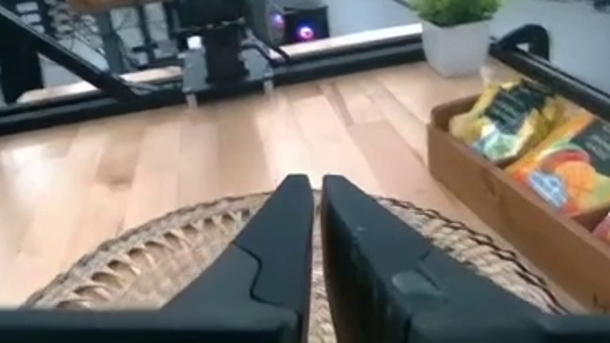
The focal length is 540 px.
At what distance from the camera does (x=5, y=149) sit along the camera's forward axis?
68.0 centimetres

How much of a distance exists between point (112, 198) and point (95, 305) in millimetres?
163

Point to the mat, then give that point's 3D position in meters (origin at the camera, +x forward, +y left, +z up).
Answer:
(147, 258), at (0.433, 0.129, -0.070)

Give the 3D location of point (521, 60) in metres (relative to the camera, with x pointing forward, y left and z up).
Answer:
(0.690, -0.271, 0.141)

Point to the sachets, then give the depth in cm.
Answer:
[594,180], 37.3 cm

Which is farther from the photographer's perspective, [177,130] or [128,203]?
[177,130]

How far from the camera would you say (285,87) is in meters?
0.752

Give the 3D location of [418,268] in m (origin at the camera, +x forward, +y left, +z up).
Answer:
(0.072, -0.014, -0.012)

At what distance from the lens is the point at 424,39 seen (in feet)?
2.369

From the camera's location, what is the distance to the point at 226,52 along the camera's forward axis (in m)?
0.722

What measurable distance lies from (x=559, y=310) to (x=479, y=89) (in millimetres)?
377

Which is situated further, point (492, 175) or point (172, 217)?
point (172, 217)

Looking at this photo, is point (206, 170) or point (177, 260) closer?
point (177, 260)

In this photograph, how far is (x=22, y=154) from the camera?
658 mm

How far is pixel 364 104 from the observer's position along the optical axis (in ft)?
2.185

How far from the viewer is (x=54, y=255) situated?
45.8cm

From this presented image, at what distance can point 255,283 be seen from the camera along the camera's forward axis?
0.065 m

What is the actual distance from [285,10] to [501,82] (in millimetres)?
2340

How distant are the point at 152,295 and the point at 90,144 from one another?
0.331 meters
